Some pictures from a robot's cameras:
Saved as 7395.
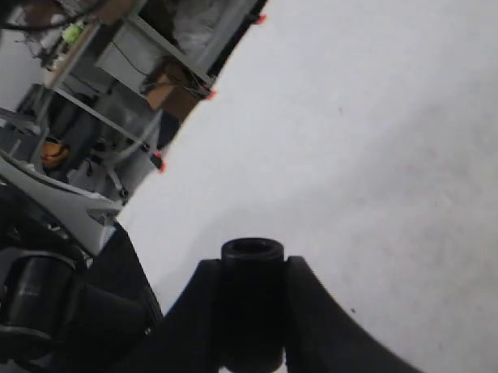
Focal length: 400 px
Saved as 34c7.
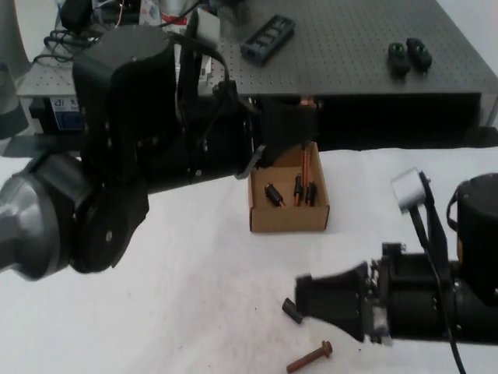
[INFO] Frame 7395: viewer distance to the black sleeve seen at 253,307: 10.5 cm
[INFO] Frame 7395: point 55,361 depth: 39.9 cm
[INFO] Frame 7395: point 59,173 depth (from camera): 217.0 cm
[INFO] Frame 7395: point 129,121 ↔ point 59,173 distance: 63.2 cm
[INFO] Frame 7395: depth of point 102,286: 60.1 cm
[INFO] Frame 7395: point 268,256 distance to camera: 10.4 cm
